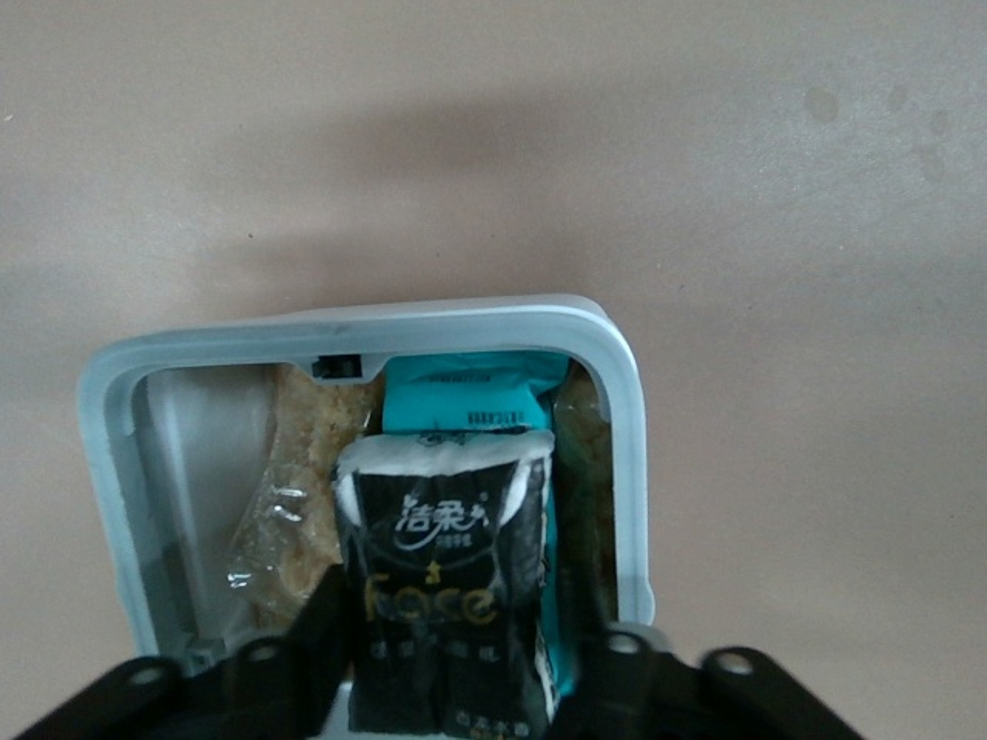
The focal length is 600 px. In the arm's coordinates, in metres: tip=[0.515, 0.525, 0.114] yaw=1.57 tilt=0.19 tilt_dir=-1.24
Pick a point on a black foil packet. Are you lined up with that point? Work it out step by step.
Black foil packet: at (444, 594)
Spot straight below the gripper: (458, 589)
Offset right in the picture ~ 0.003 m
Offset up in the picture ~ 0.013 m
Picture right, in the arm's axes = (cos(yaw), sin(yaw)) = (cos(1.57), sin(1.57)) = (0.001, 1.000)
Picture up, in the arm's axes = (-sin(yaw), cos(yaw)) = (-1.000, 0.001)
Move = offset right * picture right + offset up * picture up = 0.003 * (0.001, 1.000) + 0.013 * (-1.000, 0.001) = (-0.013, 0.003) m
Goal = tip + move = (0.515, 0.525) + (-0.013, 0.003) = (0.502, 0.528) m
Length of the move = sqrt((-0.013)**2 + 0.003**2) = 0.013 m
Lined up (within 0.02 m)? 0.013 < 0.02, so yes
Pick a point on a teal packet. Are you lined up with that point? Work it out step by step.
Teal packet: at (463, 401)
Spot straight below the gripper: (458, 589)
Offset right in the picture ~ 0.001 m
Offset up in the picture ~ 0.051 m
Picture right, in the arm's axes = (cos(yaw), sin(yaw)) = (cos(1.57), sin(1.57)) = (0.001, 1.000)
Picture up, in the arm's axes = (-sin(yaw), cos(yaw)) = (-1.000, 0.001)
Move = offset right * picture right + offset up * picture up = 0.001 * (0.001, 1.000) + 0.051 * (-1.000, 0.001) = (-0.051, 0.001) m
Goal = tip + move = (0.515, 0.525) + (-0.051, 0.001) = (0.464, 0.526) m
Length of the move = sqrt((-0.051)**2 + 0.001**2) = 0.051 m
Lined up (within 0.02 m)? 0.051 >= 0.02, so no
